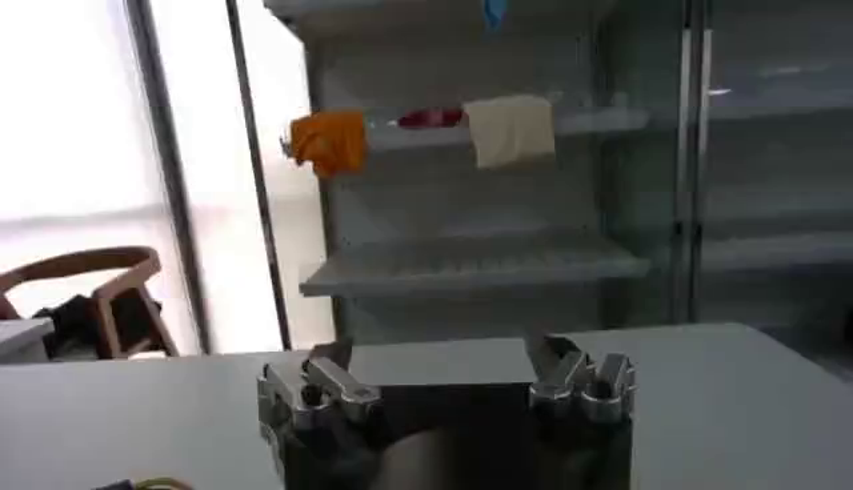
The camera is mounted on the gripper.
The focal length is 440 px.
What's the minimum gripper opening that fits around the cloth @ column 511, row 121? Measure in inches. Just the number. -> 7.6
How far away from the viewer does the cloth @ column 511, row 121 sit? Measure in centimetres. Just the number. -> 105.6
